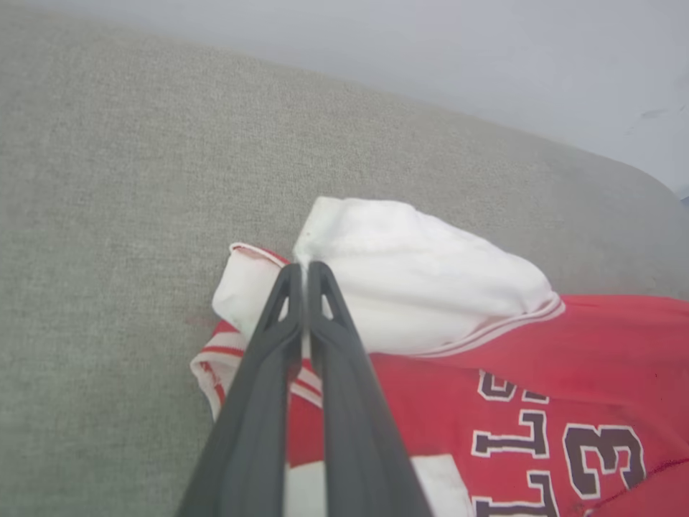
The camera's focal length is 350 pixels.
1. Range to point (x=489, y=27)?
approximately 478 millimetres
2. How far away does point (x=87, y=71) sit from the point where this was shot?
approximately 228 millimetres
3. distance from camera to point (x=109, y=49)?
approximately 247 millimetres
